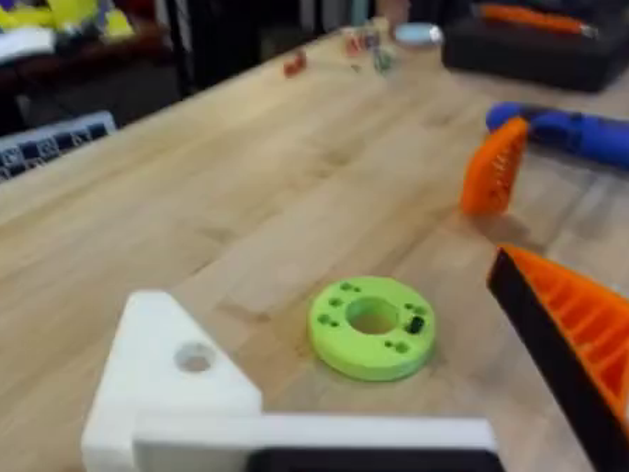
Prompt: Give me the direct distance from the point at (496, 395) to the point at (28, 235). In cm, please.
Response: The distance is about 44.4 cm.

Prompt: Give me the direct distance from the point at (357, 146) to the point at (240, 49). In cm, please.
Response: The distance is about 220.4 cm.

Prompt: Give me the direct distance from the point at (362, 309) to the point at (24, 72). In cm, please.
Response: The distance is about 123.5 cm.

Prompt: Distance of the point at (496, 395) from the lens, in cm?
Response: That's 34.3 cm.

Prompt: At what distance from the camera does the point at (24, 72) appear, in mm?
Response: 1230 mm, roughly.

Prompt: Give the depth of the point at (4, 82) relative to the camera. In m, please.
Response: Roughly 1.220 m.

